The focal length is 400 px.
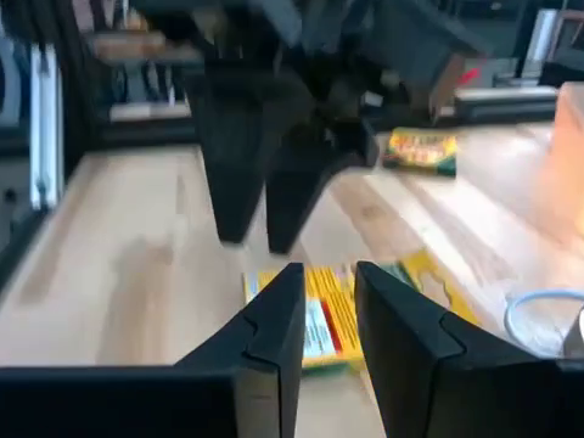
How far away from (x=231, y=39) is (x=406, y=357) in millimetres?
130

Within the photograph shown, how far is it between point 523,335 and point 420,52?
0.512 ft

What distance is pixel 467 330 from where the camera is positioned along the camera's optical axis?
0.067m

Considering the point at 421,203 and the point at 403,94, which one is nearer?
the point at 403,94

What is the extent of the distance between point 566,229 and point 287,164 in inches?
8.88

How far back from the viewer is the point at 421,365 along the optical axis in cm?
6.5

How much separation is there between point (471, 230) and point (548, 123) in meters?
0.352

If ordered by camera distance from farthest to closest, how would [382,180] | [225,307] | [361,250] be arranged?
[382,180] > [361,250] > [225,307]

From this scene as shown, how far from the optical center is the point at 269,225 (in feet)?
0.763

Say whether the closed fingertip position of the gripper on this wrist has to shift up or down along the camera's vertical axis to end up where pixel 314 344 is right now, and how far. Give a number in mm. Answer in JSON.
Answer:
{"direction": "down", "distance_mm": 43}

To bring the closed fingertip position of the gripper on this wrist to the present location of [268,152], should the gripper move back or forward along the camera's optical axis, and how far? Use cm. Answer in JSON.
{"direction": "forward", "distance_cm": 6.3}

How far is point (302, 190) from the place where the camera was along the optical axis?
9.14 inches

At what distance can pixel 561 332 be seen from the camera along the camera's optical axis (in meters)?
0.210

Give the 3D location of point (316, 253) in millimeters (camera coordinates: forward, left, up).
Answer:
(273, -17, -24)

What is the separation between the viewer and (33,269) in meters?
0.256

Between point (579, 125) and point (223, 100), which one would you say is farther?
point (579, 125)

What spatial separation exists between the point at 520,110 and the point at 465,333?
576 millimetres

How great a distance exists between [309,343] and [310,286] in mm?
41

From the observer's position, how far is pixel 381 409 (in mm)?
86

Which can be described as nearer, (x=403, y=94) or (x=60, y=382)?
(x=60, y=382)

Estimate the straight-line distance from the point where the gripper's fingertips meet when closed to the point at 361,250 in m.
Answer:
0.172

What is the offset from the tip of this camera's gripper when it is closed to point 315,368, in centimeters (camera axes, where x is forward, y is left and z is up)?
(7.6, 0.2, -5.2)

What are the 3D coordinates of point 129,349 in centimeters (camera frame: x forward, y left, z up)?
(20.2, 8.2, -6.6)

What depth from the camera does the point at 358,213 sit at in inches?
12.66

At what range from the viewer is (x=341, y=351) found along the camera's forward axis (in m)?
0.186

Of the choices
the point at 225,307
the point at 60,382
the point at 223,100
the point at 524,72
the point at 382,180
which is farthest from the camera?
the point at 524,72

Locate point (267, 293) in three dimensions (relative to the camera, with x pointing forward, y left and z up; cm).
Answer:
(8.5, 0.5, -1.6)
